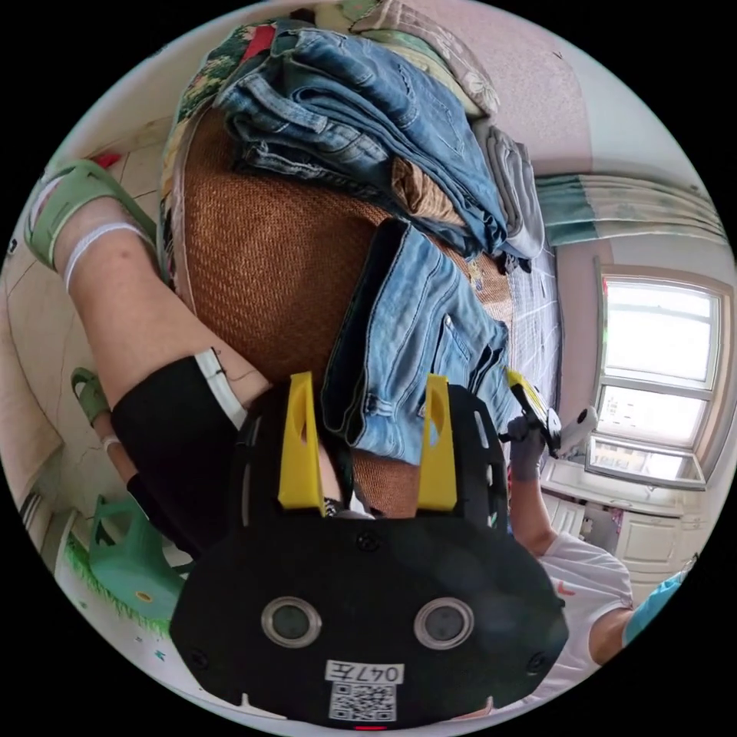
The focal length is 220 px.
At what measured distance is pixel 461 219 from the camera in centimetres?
33.0

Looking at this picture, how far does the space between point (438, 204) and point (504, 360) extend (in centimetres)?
59.3

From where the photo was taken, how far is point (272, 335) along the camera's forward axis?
254 millimetres

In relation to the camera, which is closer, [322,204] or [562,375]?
[322,204]

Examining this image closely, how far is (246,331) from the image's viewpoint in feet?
0.775

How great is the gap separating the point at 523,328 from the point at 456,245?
2.758 feet

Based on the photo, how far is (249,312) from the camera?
0.234 metres

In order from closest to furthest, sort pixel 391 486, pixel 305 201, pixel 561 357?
1. pixel 305 201
2. pixel 391 486
3. pixel 561 357

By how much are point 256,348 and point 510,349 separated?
97.8 cm

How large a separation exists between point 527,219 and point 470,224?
0.424 m

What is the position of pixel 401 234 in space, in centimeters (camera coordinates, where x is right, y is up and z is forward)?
(3.9, 18.5, 24.4)

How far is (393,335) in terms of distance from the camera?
284 mm

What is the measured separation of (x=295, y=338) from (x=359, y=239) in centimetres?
18.2

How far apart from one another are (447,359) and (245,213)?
0.428m

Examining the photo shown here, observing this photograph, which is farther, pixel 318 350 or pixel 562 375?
pixel 562 375

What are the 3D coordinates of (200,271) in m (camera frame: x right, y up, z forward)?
(-0.203, 0.125, 0.189)

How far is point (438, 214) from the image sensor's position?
281 millimetres

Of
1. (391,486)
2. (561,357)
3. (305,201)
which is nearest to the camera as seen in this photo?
(305,201)

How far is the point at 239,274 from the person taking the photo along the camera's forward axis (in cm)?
21.5

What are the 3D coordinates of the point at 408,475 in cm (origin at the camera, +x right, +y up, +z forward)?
(8.3, -22.1, 44.8)

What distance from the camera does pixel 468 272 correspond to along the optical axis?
51.6 centimetres

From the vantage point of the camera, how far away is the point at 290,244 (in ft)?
0.790
